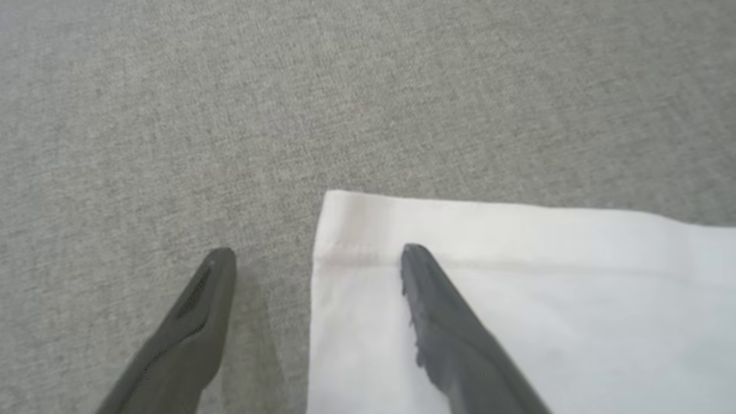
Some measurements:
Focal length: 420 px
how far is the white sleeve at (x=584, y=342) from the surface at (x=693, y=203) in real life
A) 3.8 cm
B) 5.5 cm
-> B) 5.5 cm
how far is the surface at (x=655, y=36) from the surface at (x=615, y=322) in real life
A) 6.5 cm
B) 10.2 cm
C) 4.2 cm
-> B) 10.2 cm
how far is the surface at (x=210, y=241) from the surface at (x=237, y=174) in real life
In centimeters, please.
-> 2.2 cm
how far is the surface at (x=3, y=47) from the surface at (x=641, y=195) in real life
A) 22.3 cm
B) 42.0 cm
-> A) 22.3 cm
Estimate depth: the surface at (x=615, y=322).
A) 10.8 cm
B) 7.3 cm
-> A) 10.8 cm
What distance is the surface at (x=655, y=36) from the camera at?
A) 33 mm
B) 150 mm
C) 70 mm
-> B) 150 mm
